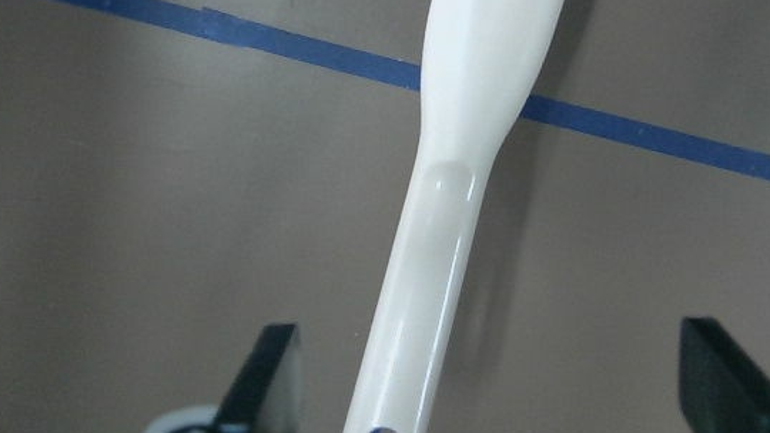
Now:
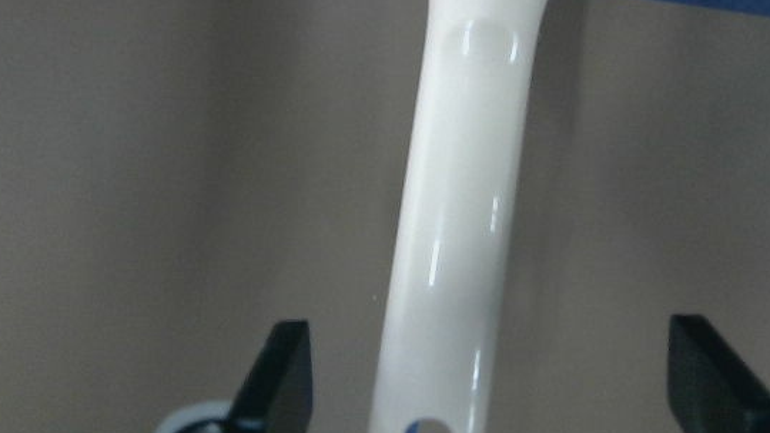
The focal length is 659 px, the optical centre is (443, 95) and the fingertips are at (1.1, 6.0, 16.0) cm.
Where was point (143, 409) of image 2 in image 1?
[141, 408]
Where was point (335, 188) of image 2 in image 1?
[338, 250]
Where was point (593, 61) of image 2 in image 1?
[542, 175]
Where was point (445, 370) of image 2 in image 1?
[401, 394]
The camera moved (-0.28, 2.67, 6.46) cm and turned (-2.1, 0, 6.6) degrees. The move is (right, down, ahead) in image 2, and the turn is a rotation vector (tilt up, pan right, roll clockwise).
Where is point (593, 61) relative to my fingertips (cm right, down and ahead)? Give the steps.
Match in image 1: (542, 175)
Lens distortion: small
With the camera's turn undone = (542, 175) rotated by (2.1, 0, -6.6) degrees = (549, 139)
Parallax in y = 139 - 61 = 78 px
Pixels from centre = 139 - 95 = 44 px
Depth = (focal length * move down - pixels from centre * move ahead) / parallax = (659 * 2.67 - 44 * 6.46) / 78 = (1759.53 - 284.24) / 78 = 1475.29 / 78 = 18.9 cm
Right of the camera = (x - centre x) * depth / focal length = (593 - 443) * 18.9 / 659 = 4.3 cm
Down from the camera = (y - centre y) * depth / focal length = (61 - 95) * 18.9 / 659 = -1.0 cm
Offset = (right, down, depth) - fingertips = (4.3, -1.0, 18.9) - (1.1, 6.0, 16.0) = (3.2, -7.0, 2.9) cm
Between the fingers? no
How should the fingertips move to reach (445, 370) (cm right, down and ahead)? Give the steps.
Match in image 1: (401, 394)
Lens distortion: small, but the shift is too small to rely on once the turn is undone
Depth by eye ≈ 13.0 cm
Right of the camera = (x - centre x) * depth / focal length = (445 - 443) * 13.0 / 659 = 0.0 cm
Down from the camera = (y - centre y) * depth / focal length = (370 - 95) * 13.0 / 659 = 5.4 cm
Offset = (right, down, depth) - fingertips = (0.0, 5.4, 13.0) - (1.1, 6.0, 16.0) = (-1.1, -0.6, -3.0) cm
Between the fingers? maybe
